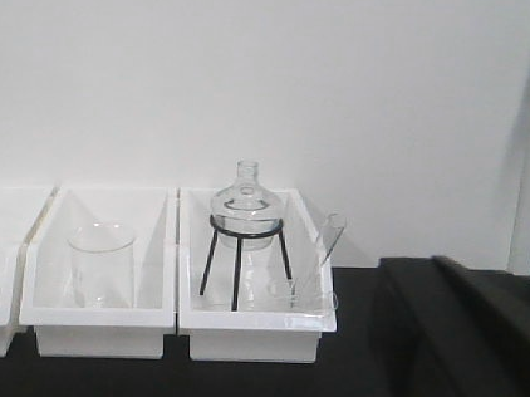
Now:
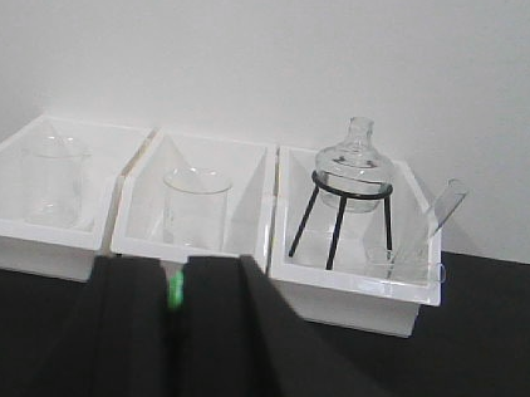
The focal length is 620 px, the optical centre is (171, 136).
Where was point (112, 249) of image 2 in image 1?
[21, 322]
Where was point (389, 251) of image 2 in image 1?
[290, 281]
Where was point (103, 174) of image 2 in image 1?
[9, 237]
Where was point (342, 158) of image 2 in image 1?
[234, 201]
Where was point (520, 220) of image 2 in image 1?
[404, 230]
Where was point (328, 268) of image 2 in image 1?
[233, 309]
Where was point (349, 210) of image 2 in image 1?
[248, 249]
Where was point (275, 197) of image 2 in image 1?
[177, 246]
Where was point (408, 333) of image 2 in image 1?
[313, 358]
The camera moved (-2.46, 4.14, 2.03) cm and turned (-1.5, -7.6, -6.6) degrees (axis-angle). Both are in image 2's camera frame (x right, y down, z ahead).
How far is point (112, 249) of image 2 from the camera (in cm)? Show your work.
Match in image 1: (21, 322)
Lens distortion: small
With the camera's turn undone = (21, 322) rotated by (1.5, 7.6, 6.6) degrees = (88, 287)
Disparity in y = 287 − 249 = 38 px
Pixels from centre = 287 − 136 = 151 px
Depth = (focal length × move down − pixels from centre × move ahead) / disparity = (620 × 4.14 − 151 × 2.03) / 38 = (2566.8 − 306.53) / 38 = 2260.27 / 38 = 59.5 cm
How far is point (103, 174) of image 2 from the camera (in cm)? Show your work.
Match in image 1: (9, 237)
Lens distortion: small
With the camera's turn undone = (9, 237) rotated by (1.5, 7.6, 6.6) degrees = (85, 204)
Disparity in y = 204 − 174 = 30 px
Pixels from centre = 204 − 136 = 68 px
Depth = (focal length × move down − pixels from centre × move ahead) / disparity = (620 × 4.14 − 68 × 2.03) / 30 = (2566.8 − 138.04) / 30 = 2428.76 / 30 = 81.0 cm
